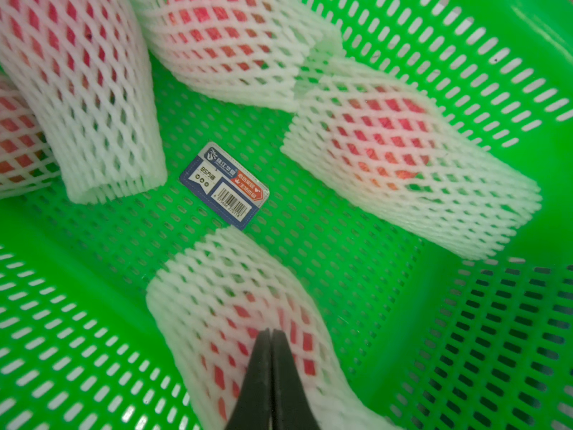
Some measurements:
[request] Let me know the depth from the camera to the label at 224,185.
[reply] 6.3 inches
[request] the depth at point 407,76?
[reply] 5.7 inches
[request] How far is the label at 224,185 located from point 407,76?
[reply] 5.1 inches
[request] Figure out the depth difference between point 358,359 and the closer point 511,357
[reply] 1.7 inches
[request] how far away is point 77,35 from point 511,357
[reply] 9.8 inches
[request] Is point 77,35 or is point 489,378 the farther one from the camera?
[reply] Point 489,378
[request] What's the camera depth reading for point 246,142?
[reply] 6.6 inches
